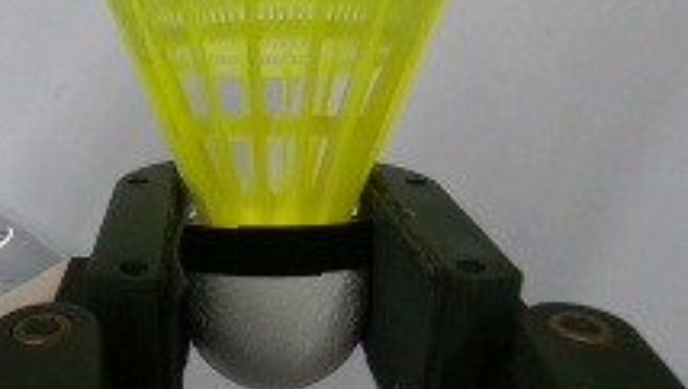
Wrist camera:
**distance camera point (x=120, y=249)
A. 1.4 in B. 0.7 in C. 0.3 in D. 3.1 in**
D. 3.1 in

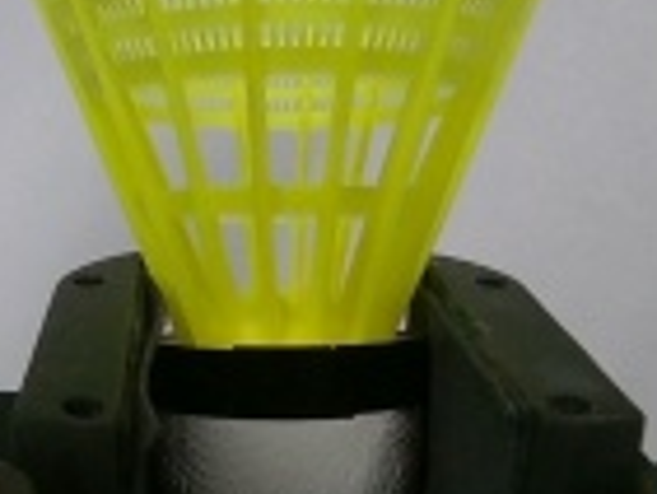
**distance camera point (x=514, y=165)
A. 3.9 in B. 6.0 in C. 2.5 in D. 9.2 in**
D. 9.2 in

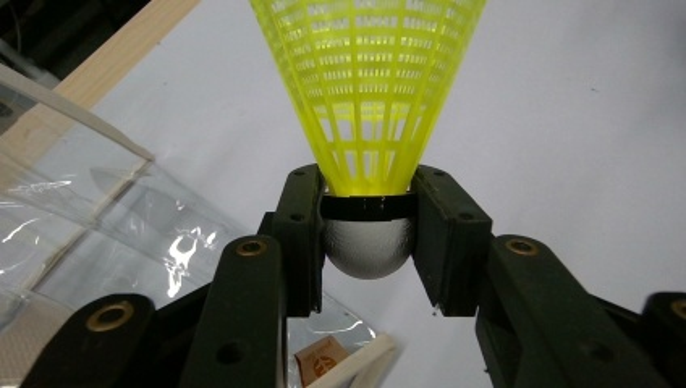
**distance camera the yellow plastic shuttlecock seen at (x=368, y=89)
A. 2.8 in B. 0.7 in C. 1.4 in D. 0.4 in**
A. 2.8 in

